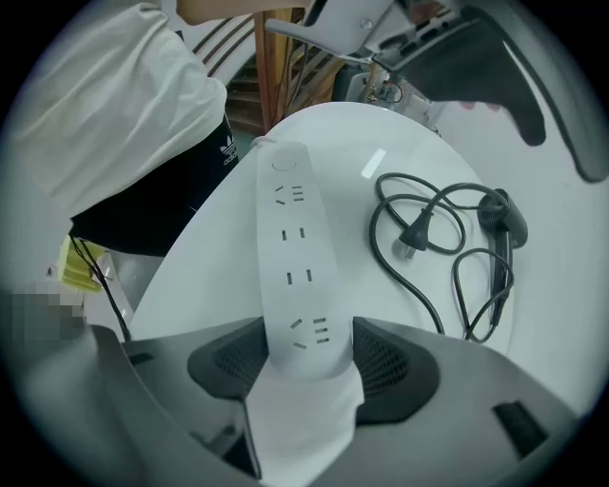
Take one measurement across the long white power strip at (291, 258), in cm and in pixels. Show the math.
Actual size ≈ 5.6 cm
Edges: (258, 263), (333, 252)
Size in pixels = sqrt((333 - 258)^2 + (263 - 252)^2) = 76 px
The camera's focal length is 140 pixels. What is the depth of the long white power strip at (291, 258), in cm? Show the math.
Distance = focal length * actual size / size in pixels = 140 * 5.6 / 76 = 10.3 cm
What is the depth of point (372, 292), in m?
0.12
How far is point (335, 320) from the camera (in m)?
0.10
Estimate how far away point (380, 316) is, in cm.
11.4
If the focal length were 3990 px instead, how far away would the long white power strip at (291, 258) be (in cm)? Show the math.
Distance = focal length * actual size / size in pixels = 3990 * 5.6 / 76 = 294.0 cm
